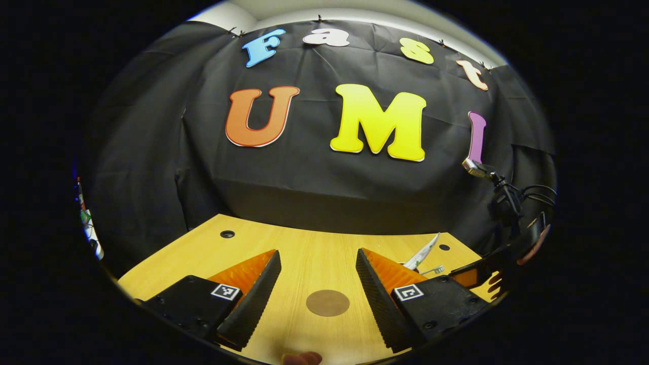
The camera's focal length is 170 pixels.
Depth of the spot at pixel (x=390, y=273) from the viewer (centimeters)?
9.5
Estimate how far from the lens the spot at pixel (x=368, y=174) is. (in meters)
0.548
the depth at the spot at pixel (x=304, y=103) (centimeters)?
53.6
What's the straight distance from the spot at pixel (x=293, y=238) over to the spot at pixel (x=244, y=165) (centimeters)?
34.6
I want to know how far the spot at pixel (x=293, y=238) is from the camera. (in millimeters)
497
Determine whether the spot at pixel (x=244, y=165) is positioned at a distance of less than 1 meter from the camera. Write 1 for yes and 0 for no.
1
